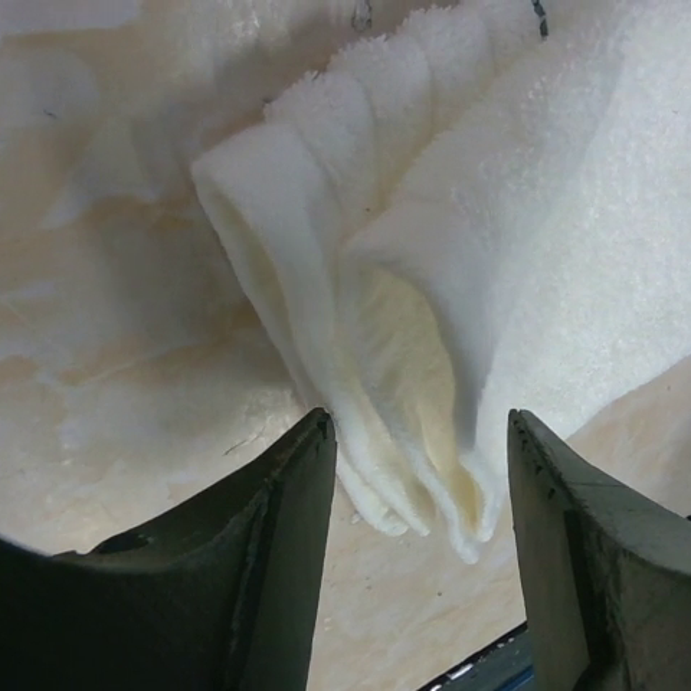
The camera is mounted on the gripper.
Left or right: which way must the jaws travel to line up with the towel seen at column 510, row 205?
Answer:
right
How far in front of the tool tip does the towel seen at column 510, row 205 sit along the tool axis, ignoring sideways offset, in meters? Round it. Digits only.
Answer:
0.02
